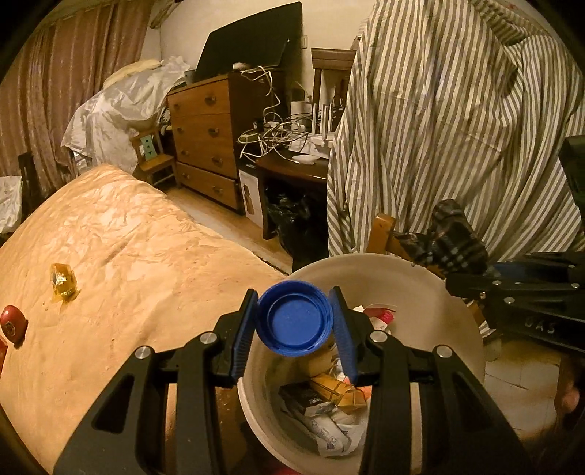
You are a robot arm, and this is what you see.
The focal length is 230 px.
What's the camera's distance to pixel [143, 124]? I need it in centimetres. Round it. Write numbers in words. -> one hundred thirty centimetres
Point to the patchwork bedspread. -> no patchwork bedspread in this image
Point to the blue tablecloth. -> not in view
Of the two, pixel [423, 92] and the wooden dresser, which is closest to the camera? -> pixel [423, 92]
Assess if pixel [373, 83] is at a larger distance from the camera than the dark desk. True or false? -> false
